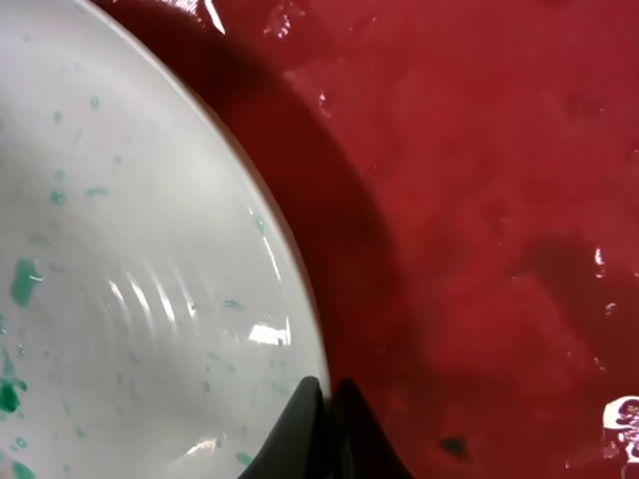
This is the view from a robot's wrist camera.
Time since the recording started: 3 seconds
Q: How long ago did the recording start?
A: The recording started 3 seconds ago.
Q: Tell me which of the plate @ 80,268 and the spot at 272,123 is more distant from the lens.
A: the plate @ 80,268
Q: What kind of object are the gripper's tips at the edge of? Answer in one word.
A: Dish
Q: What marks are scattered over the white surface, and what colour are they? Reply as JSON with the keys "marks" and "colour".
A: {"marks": "spots and smears", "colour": "green"}
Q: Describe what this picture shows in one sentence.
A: A white, round dish with green spots lies on a shiny red surface, with the dark tips of a gripper at its rim.
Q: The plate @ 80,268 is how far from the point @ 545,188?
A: 0.118 meters
